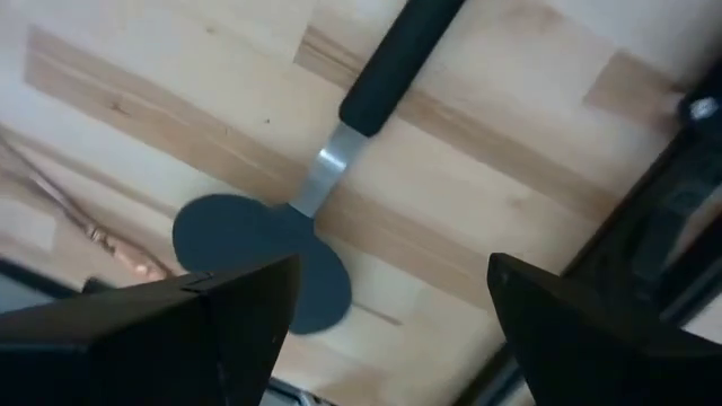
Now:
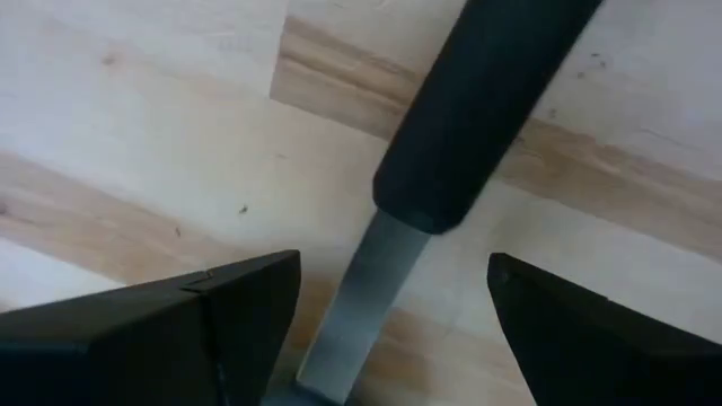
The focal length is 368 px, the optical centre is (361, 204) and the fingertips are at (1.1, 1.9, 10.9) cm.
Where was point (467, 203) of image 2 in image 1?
[382, 122]
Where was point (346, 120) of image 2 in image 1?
[330, 78]
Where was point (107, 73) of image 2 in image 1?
[206, 36]
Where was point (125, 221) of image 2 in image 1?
[195, 122]
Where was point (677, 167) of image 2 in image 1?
[476, 119]
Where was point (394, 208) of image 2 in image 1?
[346, 119]
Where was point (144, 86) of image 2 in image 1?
[226, 46]
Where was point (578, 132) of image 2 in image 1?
[433, 98]
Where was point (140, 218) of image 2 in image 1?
[205, 121]
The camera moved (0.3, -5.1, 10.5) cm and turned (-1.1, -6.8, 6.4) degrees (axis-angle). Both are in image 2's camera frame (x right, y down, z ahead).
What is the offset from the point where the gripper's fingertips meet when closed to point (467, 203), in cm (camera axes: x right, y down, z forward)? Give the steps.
Match in image 1: (382, 122)
Lens distortion: small
Corrected for the turn = (382, 122) rotated by (1.1, 6.8, -6.4) degrees = (417, 109)
Parallax in y = 109 - 203 = -94 px
Pixels from centre = 109 - 204 = -95 px
Depth = (focal length * move down - pixels from centre * move ahead) / parallax = (368 * (-5.1) - (-95) * 10.5) / (-94) = (-1876.8 - (-997.5)) / (-94) = -879.3 / (-94) = 9.4 cm
Right of the camera = (x - centre x) * depth / focal length = (467 - 361) * 9.4 / 368 = 2.7 cm
Down from the camera = (y - centre y) * depth / focal length = (203 - 204) * 9.4 / 368 = 0.0 cm
Offset = (right, down, depth) - fingertips = (2.7, 0.0, 9.4) - (1.1, 1.9, 10.9) = (1.6, -1.9, -1.5) cm
Between the fingers? no
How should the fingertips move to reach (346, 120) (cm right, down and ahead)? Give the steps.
Match in image 1: (330, 78)
Lens distortion: small
Corrected for the turn = (330, 78) rotated by (1.1, 6.8, -6.4) degrees = (359, 73)
Parallax in y = 73 - 120 = -47 px
Pixels from centre = 73 - 204 = -131 px
Depth = (focal length * move down - pixels from centre * move ahead) / parallax = (368 * (-5.1) - (-131) * 10.5) / (-47) = (-1876.8 - (-1375.5)) / (-47) = -501.3 / (-47) = 10.7 cm
Right of the camera = (x - centre x) * depth / focal length = (346 - 361) * 10.7 / 368 = -0.4 cm
Down from the camera = (y - centre y) * depth / focal length = (120 - 204) * 10.7 / 368 = -2.4 cm
Offset = (right, down, depth) - fingertips = (-0.4, -2.4, 10.7) - (1.1, 1.9, 10.9) = (-1.5, -4.3, -0.2) cm
Between the fingers? no
